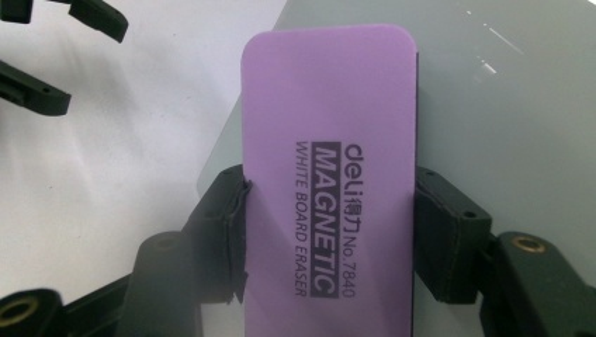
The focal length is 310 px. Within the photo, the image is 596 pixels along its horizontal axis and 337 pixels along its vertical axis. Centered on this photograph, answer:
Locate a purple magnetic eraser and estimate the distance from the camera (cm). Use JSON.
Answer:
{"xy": [331, 162], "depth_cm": 8.7}

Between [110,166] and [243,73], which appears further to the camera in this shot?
[110,166]

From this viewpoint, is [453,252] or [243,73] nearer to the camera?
[453,252]

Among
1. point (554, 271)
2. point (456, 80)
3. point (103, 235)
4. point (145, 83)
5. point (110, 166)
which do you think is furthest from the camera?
point (145, 83)

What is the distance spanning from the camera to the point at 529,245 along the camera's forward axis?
6.5 centimetres

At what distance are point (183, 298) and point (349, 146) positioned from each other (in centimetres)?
5.5

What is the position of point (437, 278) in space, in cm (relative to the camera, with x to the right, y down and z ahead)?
(3.5, 2.7, 7.5)

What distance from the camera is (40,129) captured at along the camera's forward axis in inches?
9.73

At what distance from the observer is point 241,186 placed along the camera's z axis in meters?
0.09

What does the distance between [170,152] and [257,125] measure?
19.3 cm

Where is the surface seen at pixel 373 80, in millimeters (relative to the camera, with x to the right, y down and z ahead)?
(21, -24, 84)

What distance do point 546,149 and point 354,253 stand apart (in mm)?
71

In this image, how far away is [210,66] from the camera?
321mm

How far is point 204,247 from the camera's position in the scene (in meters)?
0.07

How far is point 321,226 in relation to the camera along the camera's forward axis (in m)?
0.09

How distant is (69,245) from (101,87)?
0.490ft

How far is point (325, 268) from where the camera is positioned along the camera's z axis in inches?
3.45

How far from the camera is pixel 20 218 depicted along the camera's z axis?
0.687 ft
